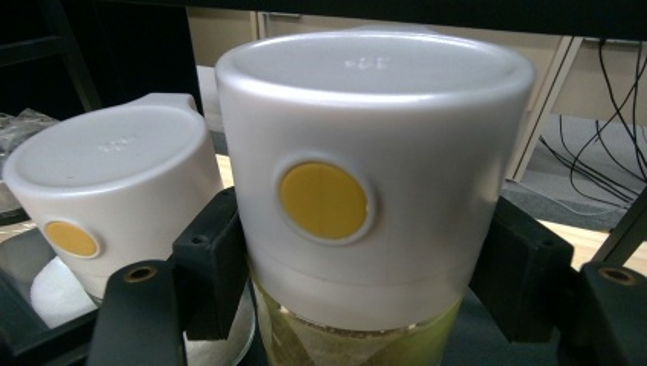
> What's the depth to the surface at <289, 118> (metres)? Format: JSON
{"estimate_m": 0.043}
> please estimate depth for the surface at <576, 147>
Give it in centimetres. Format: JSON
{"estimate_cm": 167.1}
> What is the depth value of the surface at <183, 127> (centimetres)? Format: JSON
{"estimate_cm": 11.6}
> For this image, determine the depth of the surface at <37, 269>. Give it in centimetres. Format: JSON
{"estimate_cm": 15.4}
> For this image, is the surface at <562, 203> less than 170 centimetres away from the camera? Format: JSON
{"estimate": true}
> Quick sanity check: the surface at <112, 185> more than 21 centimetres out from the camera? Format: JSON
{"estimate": false}
